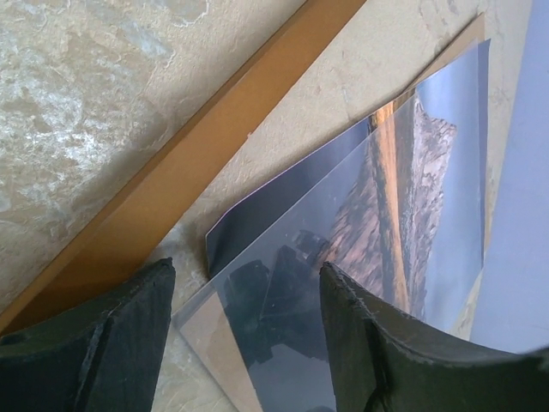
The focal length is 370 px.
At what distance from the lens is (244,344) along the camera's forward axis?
7.35 inches

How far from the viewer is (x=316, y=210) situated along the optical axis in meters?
0.212

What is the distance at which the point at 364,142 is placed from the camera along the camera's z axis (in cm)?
23.8

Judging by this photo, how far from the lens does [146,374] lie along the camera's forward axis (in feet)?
0.372

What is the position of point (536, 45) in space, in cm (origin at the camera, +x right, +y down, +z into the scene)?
(40.2, -24.7, 57.1)

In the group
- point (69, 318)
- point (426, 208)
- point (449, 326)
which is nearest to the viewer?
point (69, 318)

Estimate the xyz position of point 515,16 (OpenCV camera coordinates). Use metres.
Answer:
(0.300, -0.236, 0.464)

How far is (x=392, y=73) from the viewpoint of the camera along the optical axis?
0.261m

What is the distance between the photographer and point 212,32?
0.490 feet

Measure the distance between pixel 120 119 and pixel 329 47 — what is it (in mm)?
129

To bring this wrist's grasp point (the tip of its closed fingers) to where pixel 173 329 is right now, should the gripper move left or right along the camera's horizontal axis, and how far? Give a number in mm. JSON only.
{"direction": "left", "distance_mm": 32}

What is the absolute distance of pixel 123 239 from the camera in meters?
0.121

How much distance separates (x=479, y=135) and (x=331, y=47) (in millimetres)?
290

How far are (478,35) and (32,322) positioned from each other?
0.431 meters

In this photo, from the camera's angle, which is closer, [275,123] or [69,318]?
[69,318]

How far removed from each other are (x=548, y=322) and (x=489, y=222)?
0.590 ft

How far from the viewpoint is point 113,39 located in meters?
0.122

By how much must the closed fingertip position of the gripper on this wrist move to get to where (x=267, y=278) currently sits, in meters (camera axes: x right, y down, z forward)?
(0.007, 0.012, 0.043)

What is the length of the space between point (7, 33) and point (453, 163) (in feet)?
1.198

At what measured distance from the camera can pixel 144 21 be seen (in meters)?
0.128

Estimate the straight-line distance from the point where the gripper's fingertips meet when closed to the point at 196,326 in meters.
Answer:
0.040

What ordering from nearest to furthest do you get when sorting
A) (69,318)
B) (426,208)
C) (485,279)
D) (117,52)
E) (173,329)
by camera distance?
(69,318), (117,52), (173,329), (426,208), (485,279)

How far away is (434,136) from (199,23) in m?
0.244

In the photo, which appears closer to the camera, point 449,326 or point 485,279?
point 449,326

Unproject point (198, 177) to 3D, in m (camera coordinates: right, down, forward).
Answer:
(-0.028, -0.010, 0.134)

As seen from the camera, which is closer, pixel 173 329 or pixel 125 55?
pixel 125 55

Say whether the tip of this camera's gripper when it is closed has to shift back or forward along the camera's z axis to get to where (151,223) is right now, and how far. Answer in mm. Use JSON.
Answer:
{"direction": "back", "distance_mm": 21}
